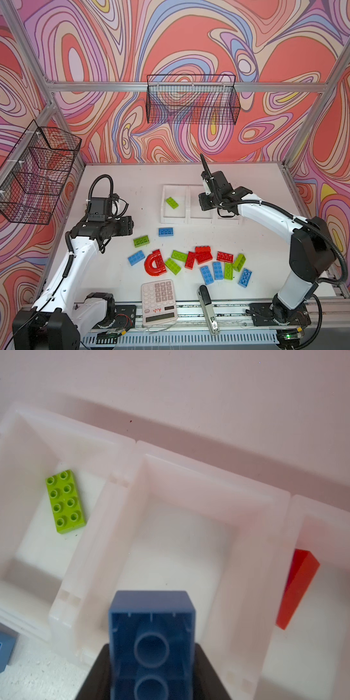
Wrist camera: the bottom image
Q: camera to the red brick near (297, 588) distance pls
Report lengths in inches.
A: about 7.2 inches
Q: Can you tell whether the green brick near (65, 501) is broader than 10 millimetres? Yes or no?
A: yes
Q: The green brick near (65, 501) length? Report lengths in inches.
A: about 2.6 inches
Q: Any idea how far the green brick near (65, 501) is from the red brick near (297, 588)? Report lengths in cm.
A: about 23.7 centimetres
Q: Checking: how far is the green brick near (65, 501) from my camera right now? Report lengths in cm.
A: about 24.0 centimetres
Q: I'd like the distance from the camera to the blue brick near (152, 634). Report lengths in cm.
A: about 7.4 centimetres
